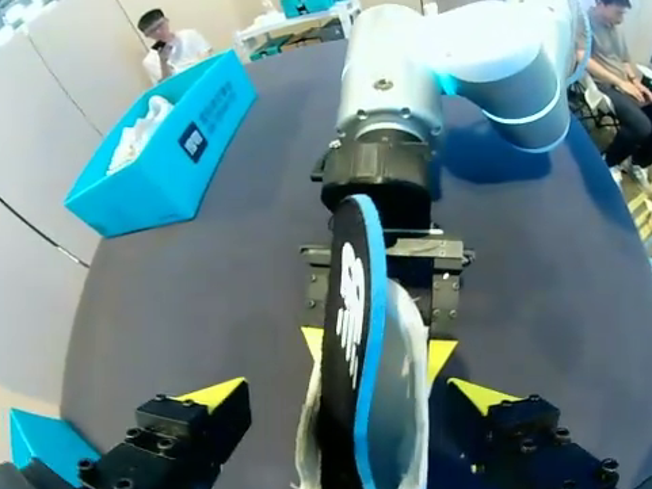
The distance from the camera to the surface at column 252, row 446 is 0.223 m.
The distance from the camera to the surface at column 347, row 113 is 0.218 m.
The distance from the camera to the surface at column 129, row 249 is 0.442 m.
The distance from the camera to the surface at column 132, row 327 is 0.346 m.
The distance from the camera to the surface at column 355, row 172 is 0.152 m.
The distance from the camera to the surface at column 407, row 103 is 0.197 m.
